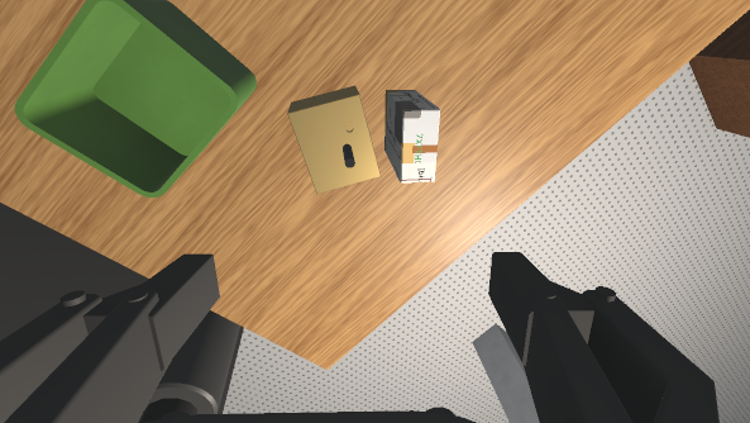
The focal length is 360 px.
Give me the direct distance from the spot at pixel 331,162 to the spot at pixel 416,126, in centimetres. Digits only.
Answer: 7.5
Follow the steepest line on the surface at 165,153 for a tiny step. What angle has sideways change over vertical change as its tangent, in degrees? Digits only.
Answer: 0
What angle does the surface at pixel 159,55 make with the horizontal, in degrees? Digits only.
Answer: 0
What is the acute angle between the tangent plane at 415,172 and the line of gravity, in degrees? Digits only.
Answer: 90
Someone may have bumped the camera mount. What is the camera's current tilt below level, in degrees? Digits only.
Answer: 60
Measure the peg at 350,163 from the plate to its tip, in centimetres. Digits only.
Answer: 3.1
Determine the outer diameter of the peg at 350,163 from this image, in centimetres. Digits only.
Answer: 0.7
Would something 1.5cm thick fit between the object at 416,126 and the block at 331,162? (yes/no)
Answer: No
